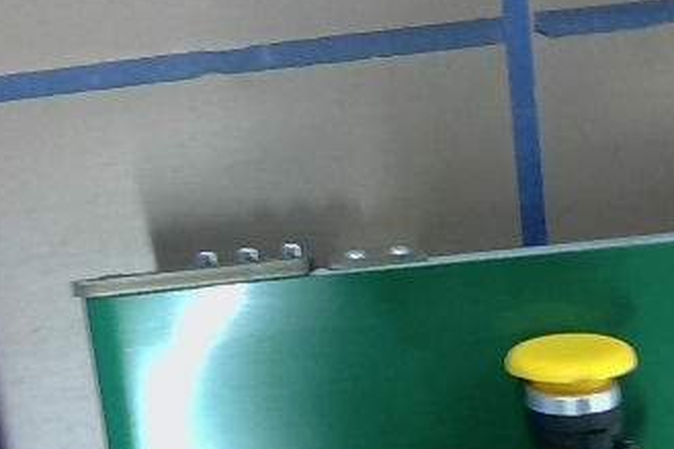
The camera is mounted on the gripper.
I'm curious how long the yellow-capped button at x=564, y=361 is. close to 4.1cm
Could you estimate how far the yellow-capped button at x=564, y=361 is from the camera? Around 30.0cm.
